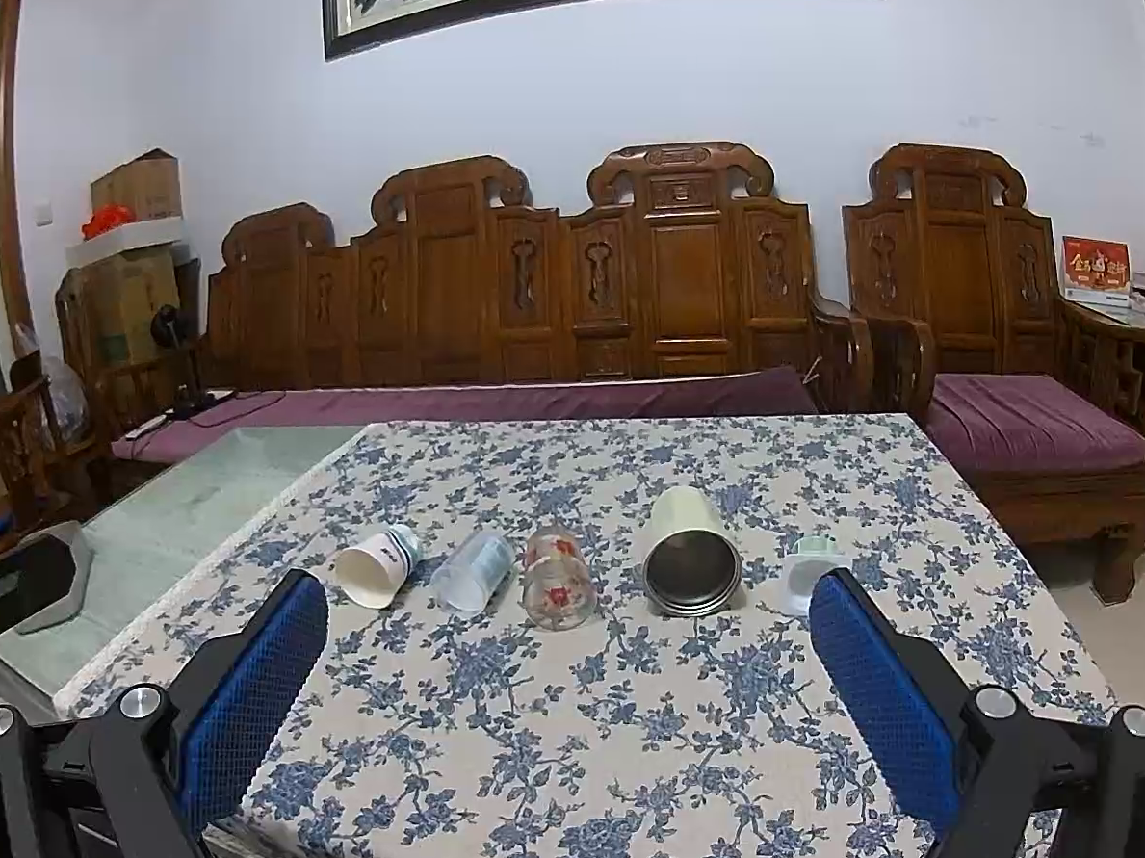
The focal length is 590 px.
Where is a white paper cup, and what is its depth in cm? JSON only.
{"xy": [372, 568], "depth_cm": 55.2}
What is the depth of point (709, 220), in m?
1.54
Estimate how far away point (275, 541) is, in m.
0.70
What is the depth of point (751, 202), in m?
1.51
